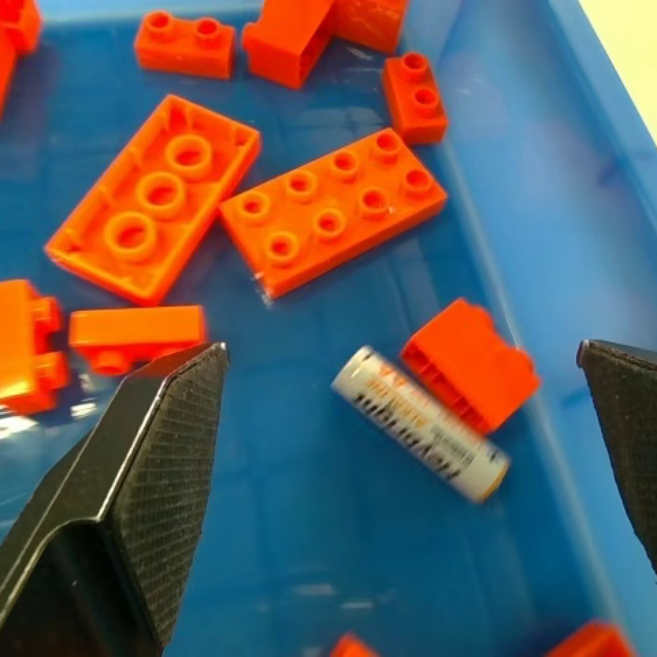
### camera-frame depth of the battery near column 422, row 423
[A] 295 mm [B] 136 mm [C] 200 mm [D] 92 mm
[B]

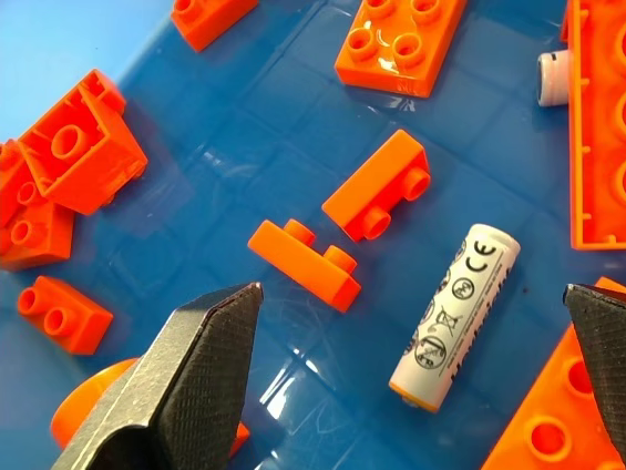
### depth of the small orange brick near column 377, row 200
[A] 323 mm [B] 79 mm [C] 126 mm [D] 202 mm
[C]

